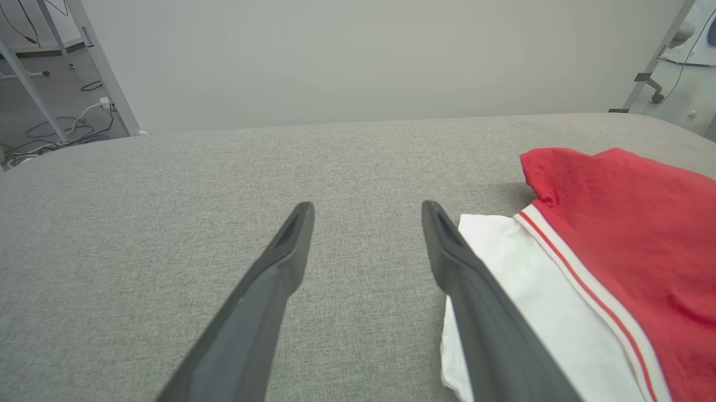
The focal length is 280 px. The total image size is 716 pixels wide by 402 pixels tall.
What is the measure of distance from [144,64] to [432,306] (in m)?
0.65

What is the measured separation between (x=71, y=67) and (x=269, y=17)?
2.17 meters

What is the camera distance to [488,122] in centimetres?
40.2

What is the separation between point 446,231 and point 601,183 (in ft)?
0.61

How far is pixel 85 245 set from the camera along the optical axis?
0.654 ft

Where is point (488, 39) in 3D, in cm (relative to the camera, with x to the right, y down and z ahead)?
(26.5, -30.8, 53.6)

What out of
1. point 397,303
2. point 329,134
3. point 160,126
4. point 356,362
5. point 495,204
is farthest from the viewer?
point 160,126

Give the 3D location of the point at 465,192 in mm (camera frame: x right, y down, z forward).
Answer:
(102, 0, 254)

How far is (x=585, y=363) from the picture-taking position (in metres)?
0.15

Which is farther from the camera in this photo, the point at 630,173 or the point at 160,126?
the point at 160,126

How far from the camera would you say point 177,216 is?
0.735 feet

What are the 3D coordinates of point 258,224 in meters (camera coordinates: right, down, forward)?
(-0.078, 0.025, 0.218)

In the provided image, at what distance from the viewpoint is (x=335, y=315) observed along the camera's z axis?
0.17 metres

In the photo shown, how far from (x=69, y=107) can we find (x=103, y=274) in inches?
68.04

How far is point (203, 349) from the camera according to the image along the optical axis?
0.06 meters

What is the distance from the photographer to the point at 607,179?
0.19 m

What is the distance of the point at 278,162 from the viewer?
0.29 m

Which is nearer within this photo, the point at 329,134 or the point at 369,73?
the point at 329,134

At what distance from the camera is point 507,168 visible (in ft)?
0.94

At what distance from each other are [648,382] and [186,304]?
0.27 metres

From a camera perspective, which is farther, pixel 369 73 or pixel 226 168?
pixel 369 73

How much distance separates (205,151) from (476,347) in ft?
1.08

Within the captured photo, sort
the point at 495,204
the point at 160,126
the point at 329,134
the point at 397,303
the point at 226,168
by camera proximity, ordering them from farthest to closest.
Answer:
the point at 160,126 → the point at 329,134 → the point at 226,168 → the point at 495,204 → the point at 397,303
